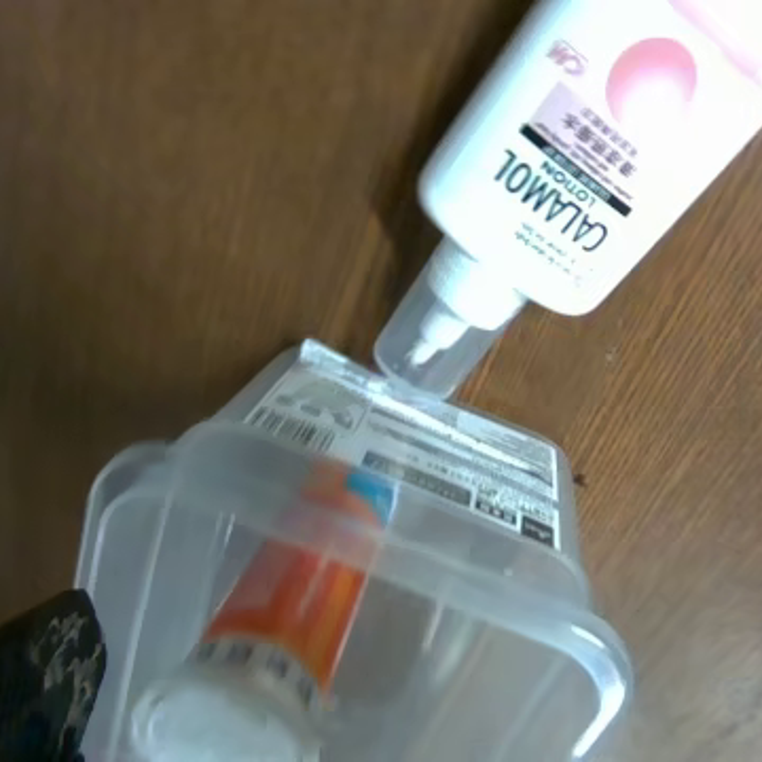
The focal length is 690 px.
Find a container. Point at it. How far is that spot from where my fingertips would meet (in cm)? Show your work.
Where the fingertips would meet: at (428, 630), depth ≈ 9.5 cm
Container: at (485, 676), depth ≈ 15.9 cm
Forward = object depth - fingertip depth = 15.9 - 9.5 = 6.4 cm
Right of the fingertips ≈ 1.3 cm
Down from the fingertips ≈ 3.4 cm
Total distance = √(forward² + right² + down²) = √(6.4² + 1.3² + 3.4²) = 7.4 cm
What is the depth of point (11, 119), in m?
0.224
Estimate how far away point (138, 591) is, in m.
0.168
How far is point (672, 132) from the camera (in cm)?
16.8
